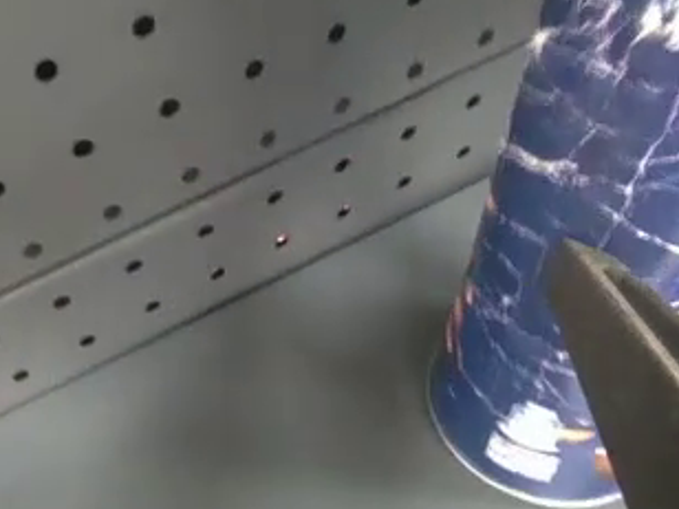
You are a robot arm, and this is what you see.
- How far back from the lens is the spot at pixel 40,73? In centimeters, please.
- roughly 15.9cm
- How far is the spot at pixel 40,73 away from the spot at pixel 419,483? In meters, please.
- roughly 0.155m
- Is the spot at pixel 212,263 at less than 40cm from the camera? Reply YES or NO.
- YES
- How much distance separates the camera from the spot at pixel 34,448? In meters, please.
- roughly 0.225m
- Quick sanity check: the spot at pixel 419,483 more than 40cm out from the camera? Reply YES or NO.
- NO
